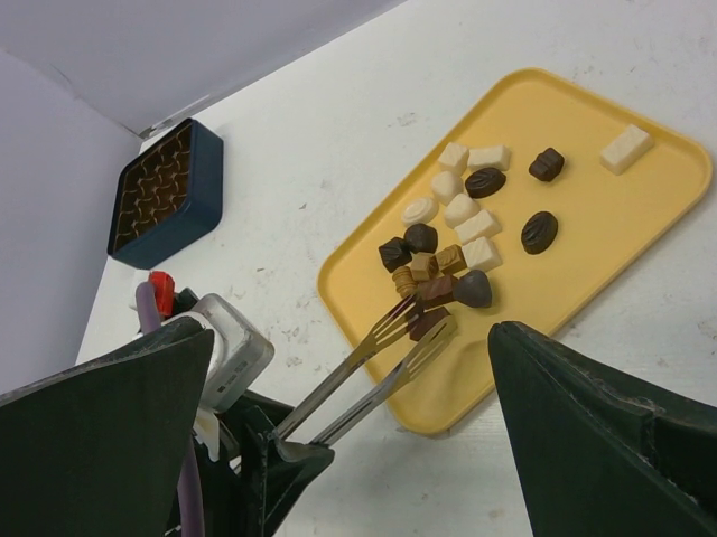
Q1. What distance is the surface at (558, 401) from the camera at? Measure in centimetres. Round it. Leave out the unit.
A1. 10

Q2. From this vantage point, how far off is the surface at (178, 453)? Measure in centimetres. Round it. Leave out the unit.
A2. 13

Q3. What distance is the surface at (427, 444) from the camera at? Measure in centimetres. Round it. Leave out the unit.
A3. 39

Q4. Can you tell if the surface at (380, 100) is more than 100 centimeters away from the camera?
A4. no

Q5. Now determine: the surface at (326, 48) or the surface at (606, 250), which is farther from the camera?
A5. surface at (326, 48)

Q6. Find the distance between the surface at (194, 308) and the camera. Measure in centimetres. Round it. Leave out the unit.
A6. 23

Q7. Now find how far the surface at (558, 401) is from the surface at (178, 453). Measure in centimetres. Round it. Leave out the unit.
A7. 9

